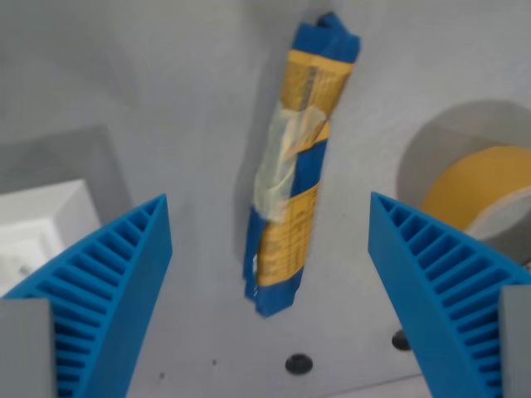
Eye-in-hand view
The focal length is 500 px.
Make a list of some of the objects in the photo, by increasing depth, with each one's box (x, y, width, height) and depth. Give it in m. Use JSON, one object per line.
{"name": "blue and yellow packet", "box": [243, 13, 117, 304], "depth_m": 0.218}
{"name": "white box", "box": [0, 180, 100, 116], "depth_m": 0.236}
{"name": "yellow tape roll", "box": [421, 146, 110, 85], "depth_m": 0.251}

